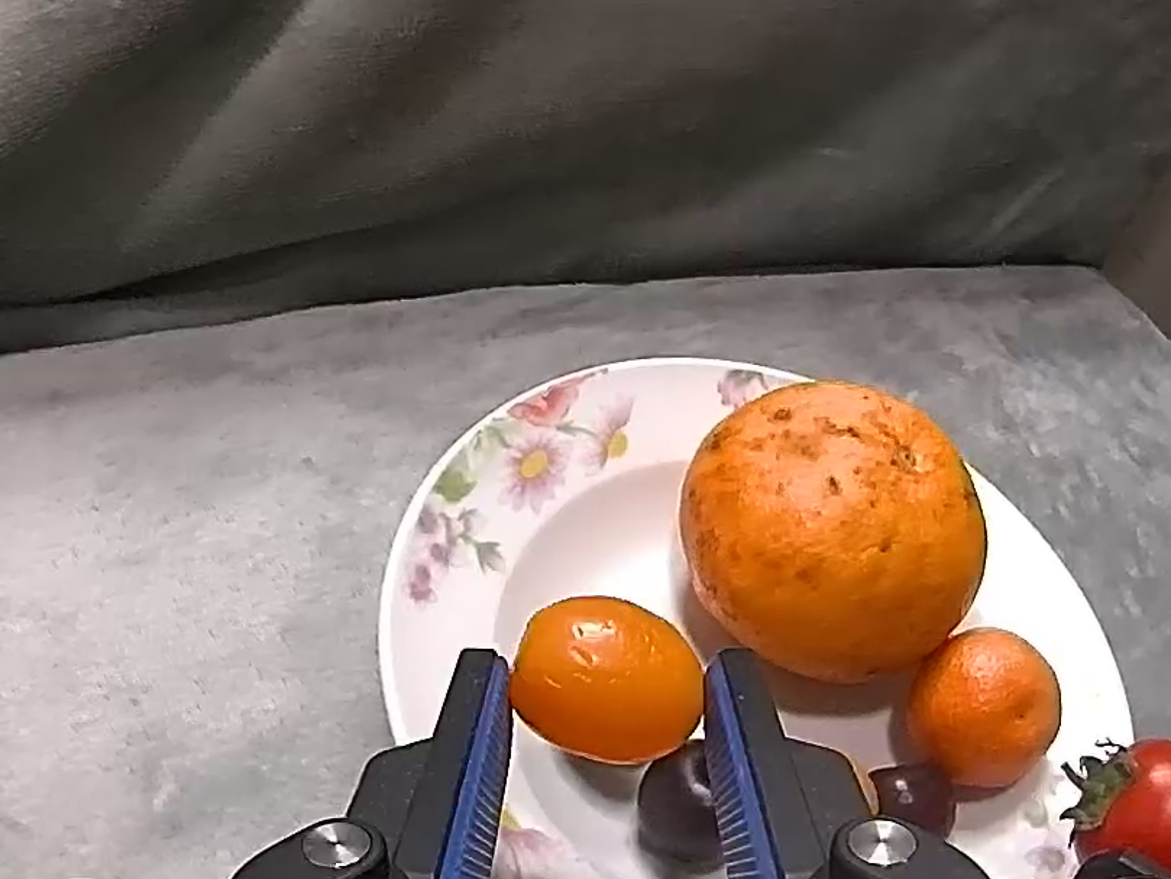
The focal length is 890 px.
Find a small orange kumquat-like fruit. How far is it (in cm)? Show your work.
Position in the image: (605, 678)
Edge pixels: (600, 766), (616, 599)
Size in pixels = √((616 - 600)² + (766 - 599)²) = 168 px
Actual size ≈ 2.3 cm
Distance from the camera = focal length × actual size / size in pixels = 890 × 2.3 / 168 = 12.2 cm
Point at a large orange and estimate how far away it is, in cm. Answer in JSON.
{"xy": [833, 529], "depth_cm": 17.2}
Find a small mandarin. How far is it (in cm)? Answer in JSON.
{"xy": [982, 705], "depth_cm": 17.4}
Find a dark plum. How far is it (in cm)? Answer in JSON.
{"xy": [676, 804], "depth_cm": 16.1}
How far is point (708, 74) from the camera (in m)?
0.264
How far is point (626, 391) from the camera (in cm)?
22.9
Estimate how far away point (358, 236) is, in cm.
26.2
